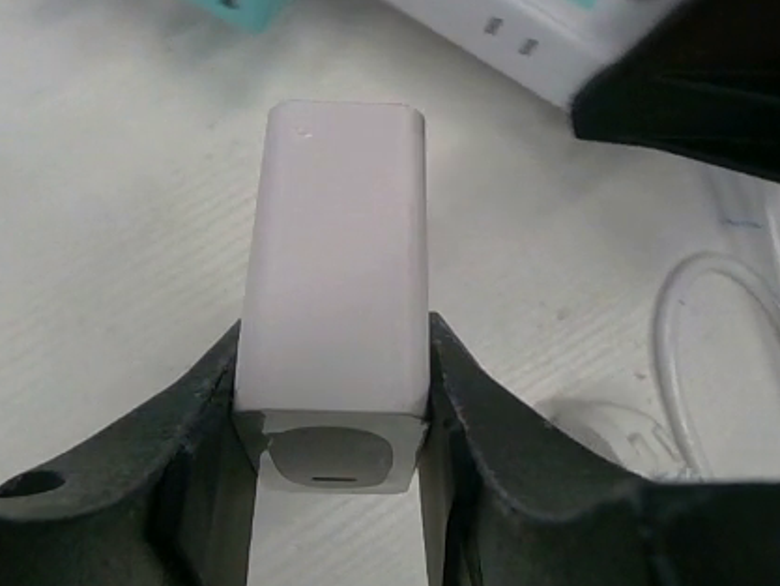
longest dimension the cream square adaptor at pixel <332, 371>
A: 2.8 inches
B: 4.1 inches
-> A
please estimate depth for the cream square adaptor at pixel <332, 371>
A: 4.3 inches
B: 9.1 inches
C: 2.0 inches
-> A
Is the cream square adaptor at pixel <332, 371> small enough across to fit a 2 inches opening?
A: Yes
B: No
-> A
